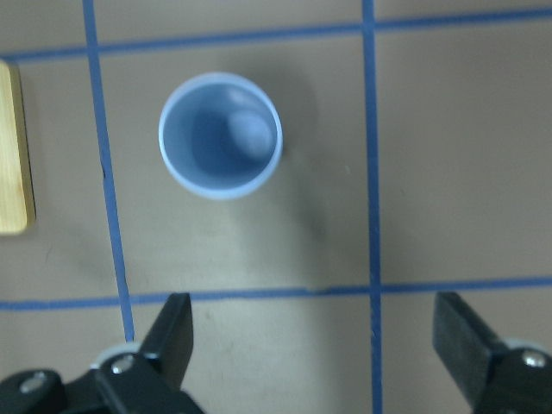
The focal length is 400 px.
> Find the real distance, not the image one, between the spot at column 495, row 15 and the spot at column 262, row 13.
19.3 cm
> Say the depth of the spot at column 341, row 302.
37.7 cm
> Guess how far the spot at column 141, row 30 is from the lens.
34.9 cm
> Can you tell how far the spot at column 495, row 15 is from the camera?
33.1 cm
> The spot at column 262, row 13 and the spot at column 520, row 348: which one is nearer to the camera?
the spot at column 520, row 348
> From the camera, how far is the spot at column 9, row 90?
35.4 cm
